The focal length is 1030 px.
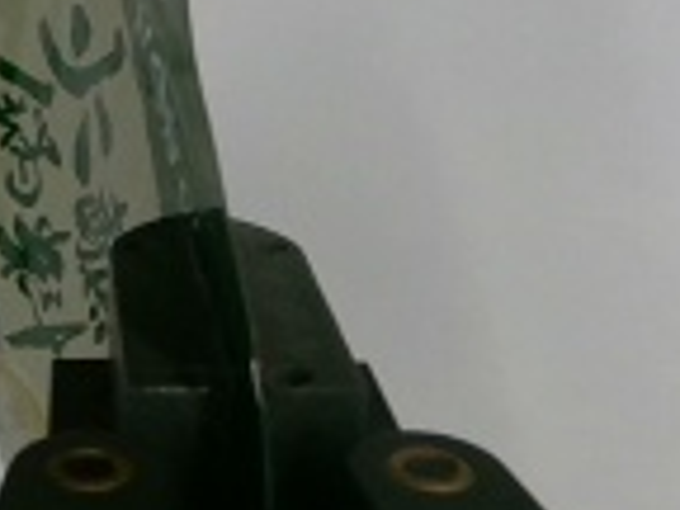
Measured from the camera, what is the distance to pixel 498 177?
33.0 cm

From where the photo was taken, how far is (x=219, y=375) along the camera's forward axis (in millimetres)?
82

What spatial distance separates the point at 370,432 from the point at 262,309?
16 millimetres

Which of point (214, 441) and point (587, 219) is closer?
point (214, 441)

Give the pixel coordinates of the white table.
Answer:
(569, 25)

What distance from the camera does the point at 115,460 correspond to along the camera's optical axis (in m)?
0.070

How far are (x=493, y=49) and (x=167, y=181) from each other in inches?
9.72

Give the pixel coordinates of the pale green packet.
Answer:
(54, 115)

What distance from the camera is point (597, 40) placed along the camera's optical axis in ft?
1.148

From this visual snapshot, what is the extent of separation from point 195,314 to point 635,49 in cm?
29.4

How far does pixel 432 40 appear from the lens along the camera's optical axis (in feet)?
1.062

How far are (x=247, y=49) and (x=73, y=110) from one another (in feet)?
0.595

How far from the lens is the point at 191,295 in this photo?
92 mm

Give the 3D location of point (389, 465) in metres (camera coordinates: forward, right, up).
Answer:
(0.073, 0.003, -0.014)

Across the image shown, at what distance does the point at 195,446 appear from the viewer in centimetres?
8.0

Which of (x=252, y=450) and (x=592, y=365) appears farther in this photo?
(x=592, y=365)

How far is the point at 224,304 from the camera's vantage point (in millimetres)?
89

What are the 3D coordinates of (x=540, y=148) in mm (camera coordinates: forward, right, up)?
(337, 59, 33)

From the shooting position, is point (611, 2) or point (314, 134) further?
point (611, 2)
